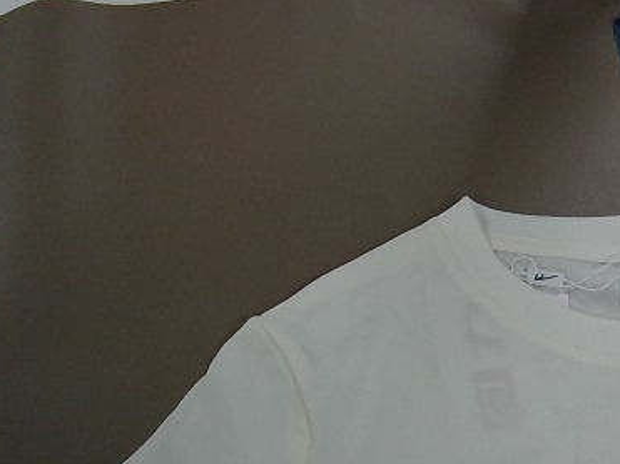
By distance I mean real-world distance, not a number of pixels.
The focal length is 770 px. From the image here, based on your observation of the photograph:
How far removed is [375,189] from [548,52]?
14.4 centimetres

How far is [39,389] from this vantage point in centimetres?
38.2

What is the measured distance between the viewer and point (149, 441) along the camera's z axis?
0.36 m

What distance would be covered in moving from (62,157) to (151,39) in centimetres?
9.9

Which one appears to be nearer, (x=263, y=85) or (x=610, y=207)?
(x=610, y=207)

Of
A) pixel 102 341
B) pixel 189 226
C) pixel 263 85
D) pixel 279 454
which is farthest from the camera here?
pixel 263 85

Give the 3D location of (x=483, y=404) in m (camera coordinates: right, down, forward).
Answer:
(0.083, 0.082, 0.361)

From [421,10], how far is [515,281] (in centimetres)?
19.7

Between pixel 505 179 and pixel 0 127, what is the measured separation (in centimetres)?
29.5

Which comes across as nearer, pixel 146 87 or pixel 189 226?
pixel 189 226

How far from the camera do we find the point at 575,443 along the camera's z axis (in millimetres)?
349

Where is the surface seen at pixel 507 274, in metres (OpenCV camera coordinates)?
(0.102, 0.022, 0.396)

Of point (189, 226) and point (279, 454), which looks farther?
point (189, 226)

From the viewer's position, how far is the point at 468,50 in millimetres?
478

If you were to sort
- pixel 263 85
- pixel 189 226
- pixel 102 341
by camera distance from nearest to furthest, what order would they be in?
pixel 102 341 → pixel 189 226 → pixel 263 85

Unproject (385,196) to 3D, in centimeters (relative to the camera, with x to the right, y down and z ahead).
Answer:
(4.2, -2.0, 42.8)

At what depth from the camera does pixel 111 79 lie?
0.48 metres

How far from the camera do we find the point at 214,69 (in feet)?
1.58

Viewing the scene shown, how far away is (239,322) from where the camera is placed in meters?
0.39

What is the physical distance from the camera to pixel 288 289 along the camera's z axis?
1.320 ft

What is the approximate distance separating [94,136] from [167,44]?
0.258 feet

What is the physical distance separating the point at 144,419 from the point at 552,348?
202 millimetres

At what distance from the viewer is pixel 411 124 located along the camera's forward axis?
1.483ft
